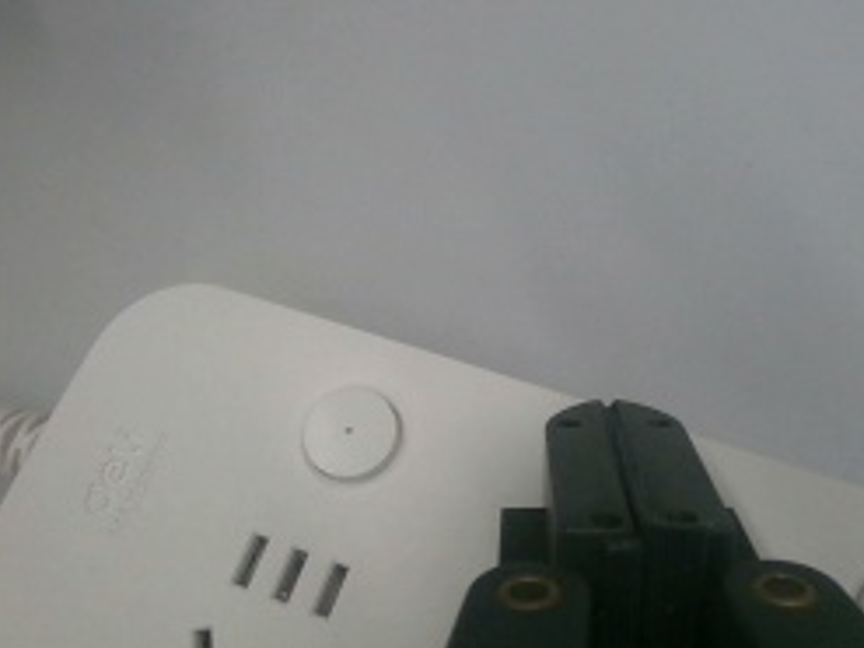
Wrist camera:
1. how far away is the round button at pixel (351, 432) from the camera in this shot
12 cm
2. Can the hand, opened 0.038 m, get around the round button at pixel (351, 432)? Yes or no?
Yes
